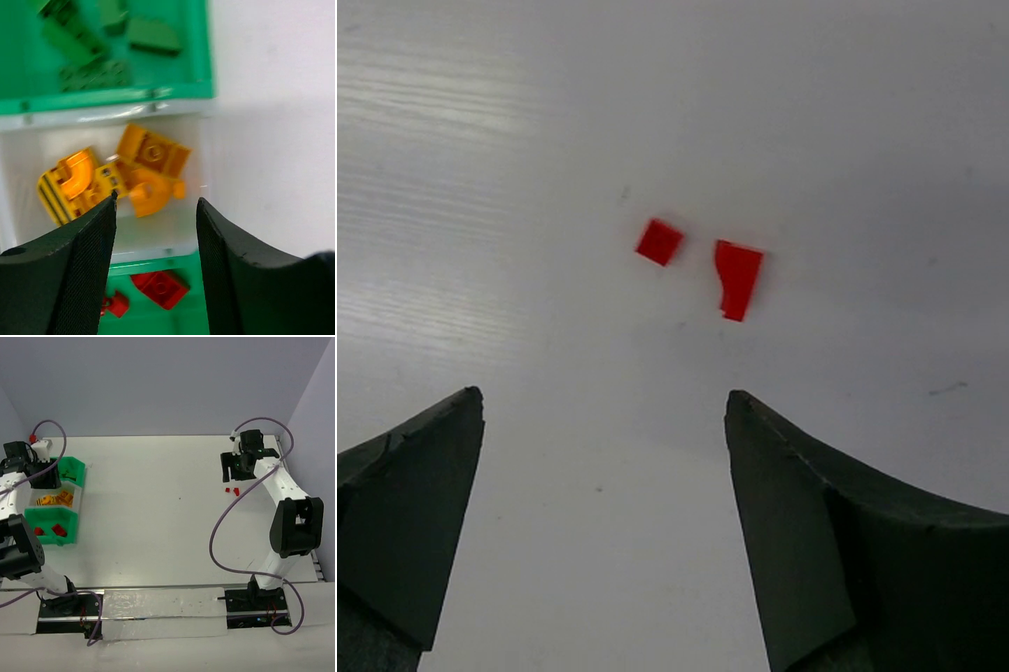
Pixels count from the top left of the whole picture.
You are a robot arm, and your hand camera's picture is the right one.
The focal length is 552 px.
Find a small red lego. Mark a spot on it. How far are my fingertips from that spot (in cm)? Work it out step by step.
Where the fingertips would meet: pixel (601, 401), depth ≈ 14.9 cm
Small red lego: pixel (657, 243), depth ≈ 24.1 cm
Ahead = object depth − fingertip depth = 24.1 − 14.9 = 9.2 cm
Right of the fingertips ≈ 2.2 cm
Down from the fingertips ≈ -5.8 cm
Total distance = √(ahead² + right² + down²) = √(9.2² + 2.2² + (-5.8)²) = 11.1 cm
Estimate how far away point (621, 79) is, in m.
0.230
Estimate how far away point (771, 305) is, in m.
0.256
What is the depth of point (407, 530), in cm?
10.2
